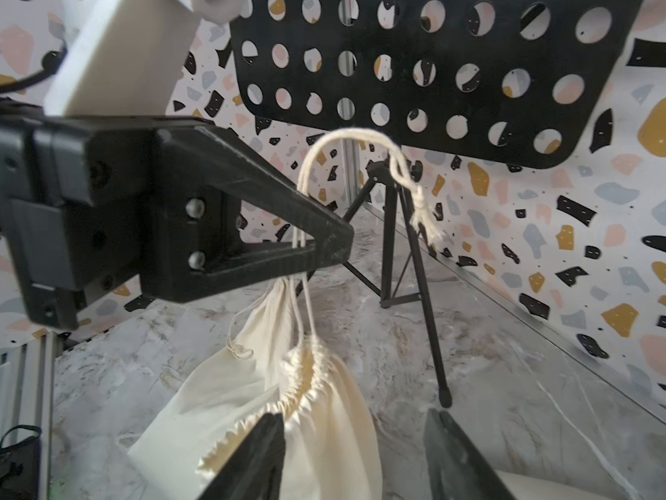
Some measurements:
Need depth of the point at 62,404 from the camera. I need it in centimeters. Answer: 52 centimeters
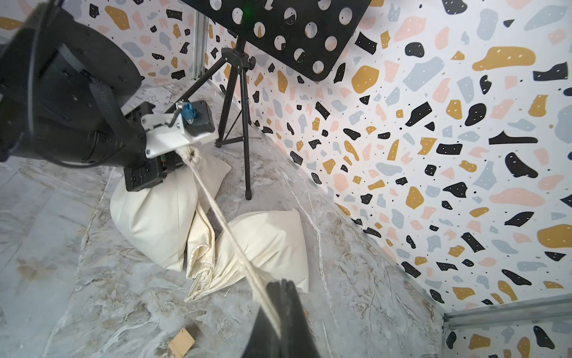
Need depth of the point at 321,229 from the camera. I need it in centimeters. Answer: 60 centimeters
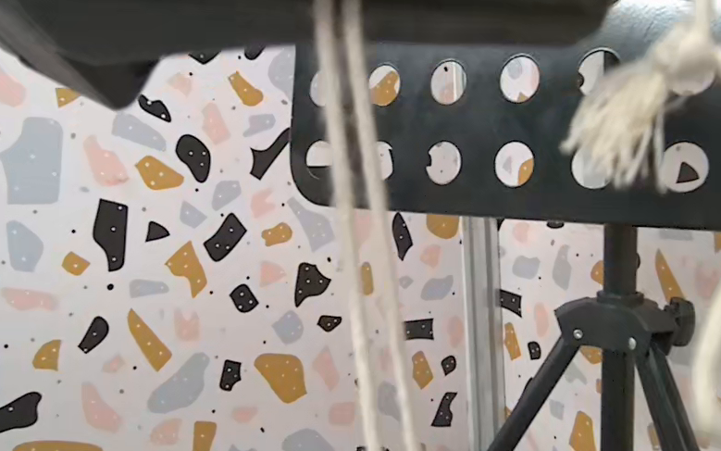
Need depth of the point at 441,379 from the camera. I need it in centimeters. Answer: 74 centimeters
